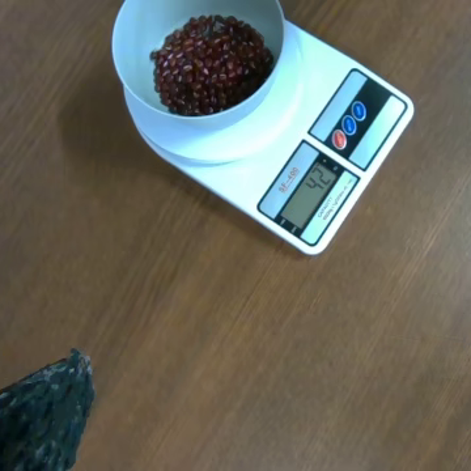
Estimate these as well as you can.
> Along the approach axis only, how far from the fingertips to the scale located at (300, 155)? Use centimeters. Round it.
26 centimeters
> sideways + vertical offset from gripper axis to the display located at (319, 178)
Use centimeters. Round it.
right by 2 centimeters, down by 4 centimeters
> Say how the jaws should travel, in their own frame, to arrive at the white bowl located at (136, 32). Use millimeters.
left by 117 millimeters, up by 70 millimeters, forward by 272 millimeters
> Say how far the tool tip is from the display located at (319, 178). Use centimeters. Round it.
26 centimeters
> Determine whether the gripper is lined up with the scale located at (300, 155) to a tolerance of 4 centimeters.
yes
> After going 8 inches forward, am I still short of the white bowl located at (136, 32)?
yes
